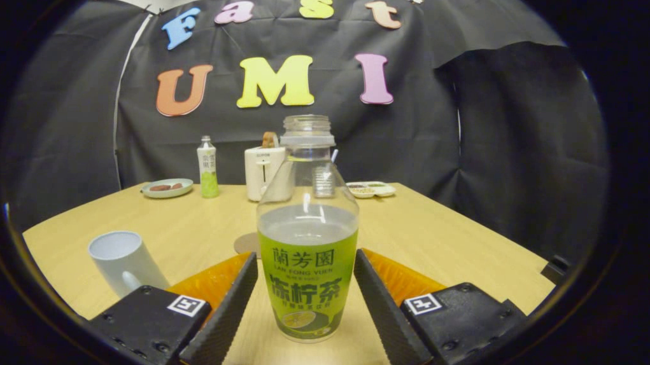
Q1. How far is the spot at (x=215, y=91) to the white toaster @ (x=263, y=173)? Reply in plain English.
A1. Estimated: 0.593 metres.

Q2. How far does the camera sit from the shallow dish @ (x=372, y=189)? Reply in plain English.
A2. Somewhere near 0.646 metres.

Q3. the depth at the round brown coaster @ (x=244, y=243)? Reply in plain English.
A3. Roughly 0.320 metres.

Q4. How much extra depth does the white toaster @ (x=263, y=173) have over the wooden table @ (x=467, y=244)? Reply in plain English.
A4. It's 0.239 metres deeper.

Q5. What is the distance between the camera and the spot at (x=304, y=224)? Reply in plain English.
A5. Depth: 0.114 metres.

Q6. Of the small capped bottle @ (x=207, y=175) and the spot at (x=365, y=140), which is a longer way from the camera? Reply in plain English.
A6. the spot at (x=365, y=140)

